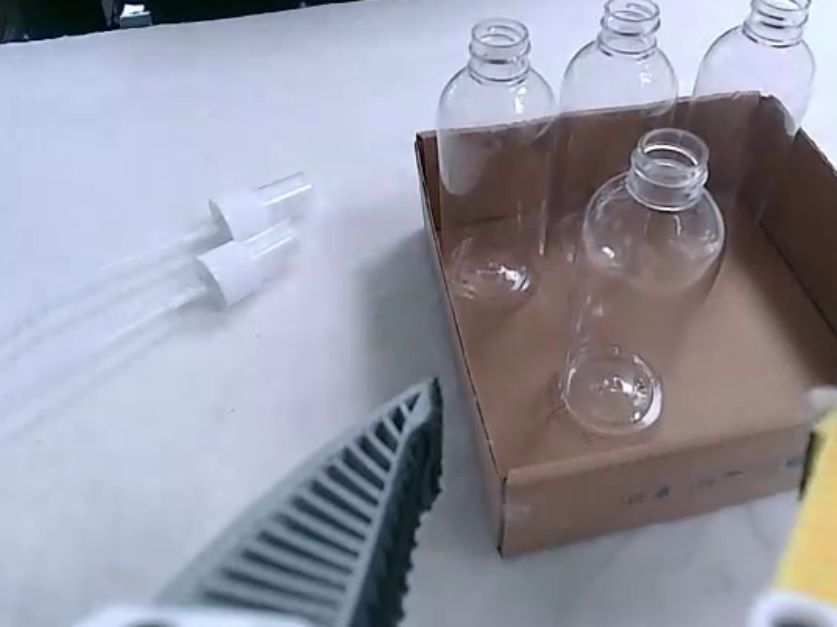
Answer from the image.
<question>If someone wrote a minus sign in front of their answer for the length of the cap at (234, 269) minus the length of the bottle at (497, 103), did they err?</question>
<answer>No.</answer>
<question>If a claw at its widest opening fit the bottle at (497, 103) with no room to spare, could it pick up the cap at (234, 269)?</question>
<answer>Yes.</answer>
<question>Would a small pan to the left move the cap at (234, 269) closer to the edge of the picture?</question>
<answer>No.</answer>
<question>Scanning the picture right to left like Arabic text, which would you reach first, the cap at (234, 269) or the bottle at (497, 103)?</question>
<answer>The bottle.</answer>
